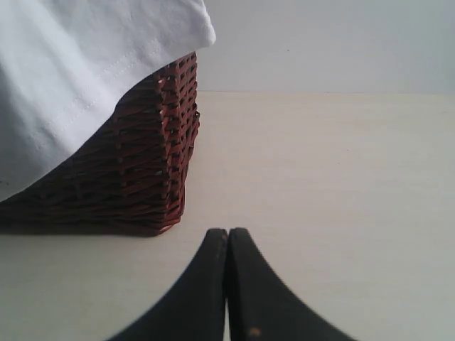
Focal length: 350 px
Sideways and up-down adjustment to point the claw at the T-shirt located at (71, 63) (millimeters)? Use signs: + is right and up.
[-85, 51]
Is the fingertip distance to the basket located at (135, 177) shorter than 500 mm? True or false?
true
Is the T-shirt located at (71, 63) beyond where the jaws end up after a 50 mm advance along their pointing direction? True or false?
true
